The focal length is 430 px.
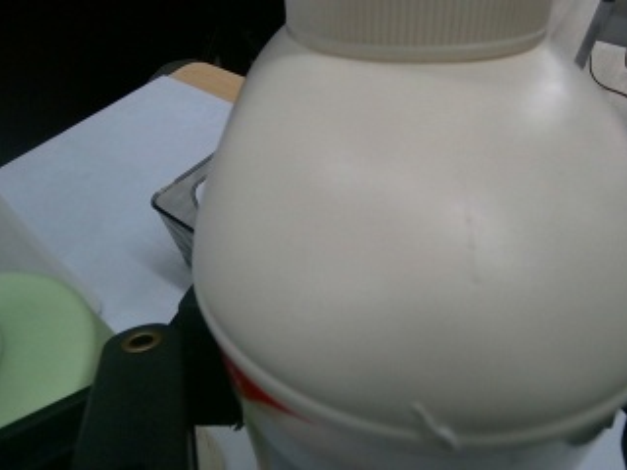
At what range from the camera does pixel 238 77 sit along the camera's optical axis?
1.968 ft

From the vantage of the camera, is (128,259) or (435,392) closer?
(435,392)

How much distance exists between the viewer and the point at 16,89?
44.49 inches

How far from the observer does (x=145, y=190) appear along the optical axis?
44.5cm

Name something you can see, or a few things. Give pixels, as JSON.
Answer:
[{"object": "cream bottle", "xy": [434, 265]}]

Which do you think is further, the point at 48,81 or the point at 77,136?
the point at 48,81

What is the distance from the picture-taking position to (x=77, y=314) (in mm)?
143

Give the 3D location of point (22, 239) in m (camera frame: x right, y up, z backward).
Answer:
(-0.180, -0.003, -0.279)

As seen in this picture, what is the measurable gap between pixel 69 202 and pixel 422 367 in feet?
1.53

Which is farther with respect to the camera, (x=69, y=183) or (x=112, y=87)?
(x=112, y=87)

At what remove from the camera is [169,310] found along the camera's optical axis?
1.156ft

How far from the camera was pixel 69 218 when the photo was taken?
16.79 inches

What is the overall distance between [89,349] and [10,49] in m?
1.27

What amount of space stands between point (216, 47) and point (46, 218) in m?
1.33

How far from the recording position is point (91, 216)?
1.401 feet

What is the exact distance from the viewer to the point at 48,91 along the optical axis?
3.927 ft

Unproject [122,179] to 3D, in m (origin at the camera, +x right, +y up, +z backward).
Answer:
(-0.197, 0.058, -0.459)

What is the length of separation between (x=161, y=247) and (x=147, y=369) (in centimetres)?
34.3
